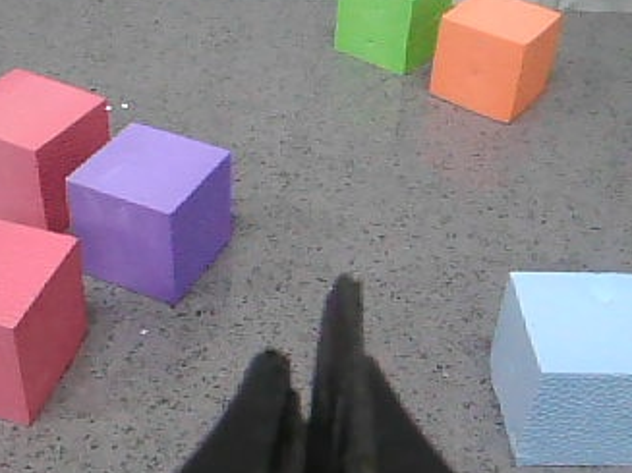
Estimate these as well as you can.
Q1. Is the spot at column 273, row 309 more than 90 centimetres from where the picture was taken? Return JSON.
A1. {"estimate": false}

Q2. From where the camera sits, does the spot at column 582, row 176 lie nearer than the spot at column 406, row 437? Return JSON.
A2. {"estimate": false}

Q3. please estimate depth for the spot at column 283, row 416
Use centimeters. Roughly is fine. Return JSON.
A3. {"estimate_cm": 10}

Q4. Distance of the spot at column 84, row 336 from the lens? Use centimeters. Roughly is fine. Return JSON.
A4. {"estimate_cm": 46}

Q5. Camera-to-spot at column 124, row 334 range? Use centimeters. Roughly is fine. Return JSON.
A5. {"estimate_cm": 47}

